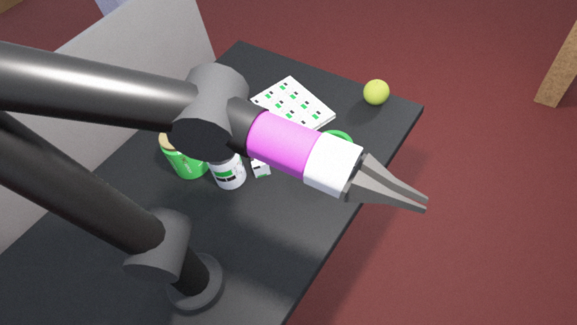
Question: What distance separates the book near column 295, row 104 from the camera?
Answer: around 1.01m

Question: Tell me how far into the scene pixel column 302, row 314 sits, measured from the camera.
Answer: around 1.40m

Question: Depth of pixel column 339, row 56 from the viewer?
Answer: around 2.24m

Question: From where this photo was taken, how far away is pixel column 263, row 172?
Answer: around 0.89m

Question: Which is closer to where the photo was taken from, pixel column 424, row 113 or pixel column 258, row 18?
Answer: pixel column 424, row 113

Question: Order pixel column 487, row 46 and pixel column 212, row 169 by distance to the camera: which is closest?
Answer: pixel column 212, row 169

